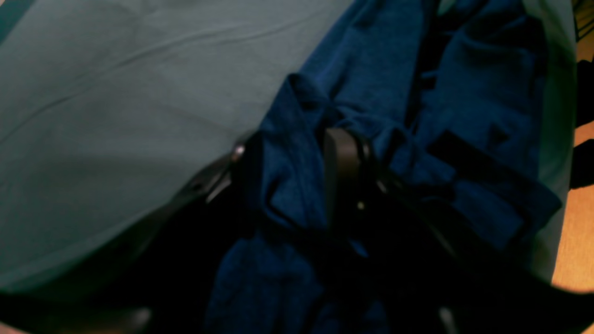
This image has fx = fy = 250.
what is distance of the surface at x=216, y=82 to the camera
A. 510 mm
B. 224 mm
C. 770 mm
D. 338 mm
B
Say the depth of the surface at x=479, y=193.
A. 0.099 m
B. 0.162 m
B
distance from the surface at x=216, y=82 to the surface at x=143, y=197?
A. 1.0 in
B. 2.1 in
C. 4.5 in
C
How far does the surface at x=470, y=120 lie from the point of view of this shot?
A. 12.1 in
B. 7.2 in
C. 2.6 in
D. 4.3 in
B
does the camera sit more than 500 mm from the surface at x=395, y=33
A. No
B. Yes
A
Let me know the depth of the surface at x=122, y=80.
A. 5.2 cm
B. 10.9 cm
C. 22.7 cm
C
